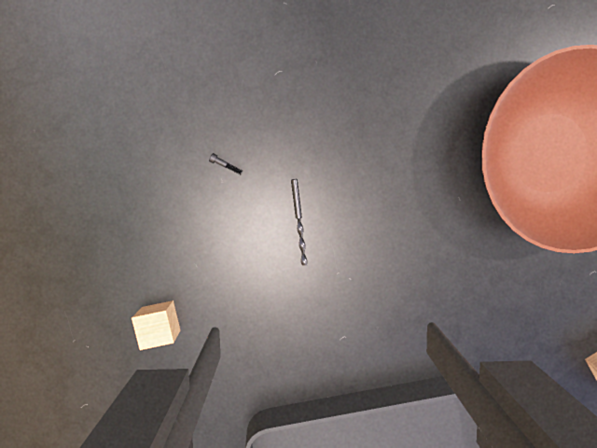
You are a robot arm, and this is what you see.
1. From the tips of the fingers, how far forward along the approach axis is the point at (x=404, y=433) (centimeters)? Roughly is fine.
30 cm
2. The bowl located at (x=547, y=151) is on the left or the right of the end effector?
right
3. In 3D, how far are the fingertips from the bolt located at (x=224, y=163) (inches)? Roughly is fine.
12 in
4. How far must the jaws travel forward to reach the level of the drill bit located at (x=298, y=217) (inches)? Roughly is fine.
12 in
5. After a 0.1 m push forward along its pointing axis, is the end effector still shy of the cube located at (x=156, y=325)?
yes
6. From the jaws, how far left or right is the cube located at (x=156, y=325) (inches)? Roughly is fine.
6 in left
